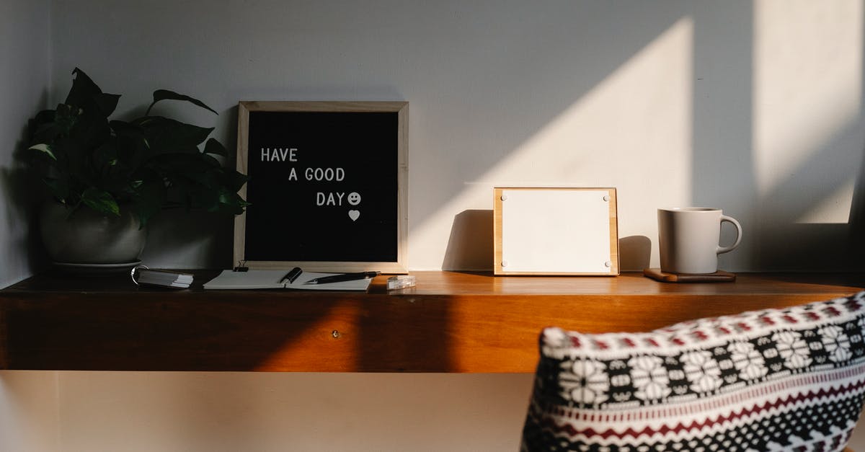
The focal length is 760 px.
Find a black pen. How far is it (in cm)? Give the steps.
Pixel: (343, 277)
Edges: (303, 283), (380, 272)
Size in pixels = √((380 - 303)² + (283 - 272)²) = 78 px
True size ≈ 11.0 cm
Distance from the camera = focal length · true size / size in pixels = 760 · 11.0 / 78 = 107.2 cm
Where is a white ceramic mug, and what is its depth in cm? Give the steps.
Pixel: (692, 239)
Edges: (658, 246), (741, 229)
Size in pixels = √((741 - 658)² + (246 - 229)²) = 85 px
True size ≈ 12.1 cm
Distance from the camera = focal length · true size / size in pixels = 760 · 12.1 / 85 = 108.2 cm
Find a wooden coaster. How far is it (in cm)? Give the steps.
Pixel: (689, 277)
Edges: (643, 274), (735, 278)
Size in pixels = √((735 - 643)² + (278 - 274)²) = 92 px
True size ≈ 13.3 cm
Distance from the camera = focal length · true size / size in pixels = 760 · 13.3 / 92 = 109.9 cm
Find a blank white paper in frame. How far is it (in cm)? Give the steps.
Pixel: (555, 231)
Edges: (494, 228), (617, 233)
Size in pixels = √((617 - 494)² + (233 - 228)²) = 123 px
True size ≈ 18.5 cm
Distance from the camera = focal length · true size / size in pixels = 760 · 18.5 / 123 = 114.3 cm
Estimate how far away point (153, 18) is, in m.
1.187
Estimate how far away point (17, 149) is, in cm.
107.5
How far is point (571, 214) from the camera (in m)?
1.160
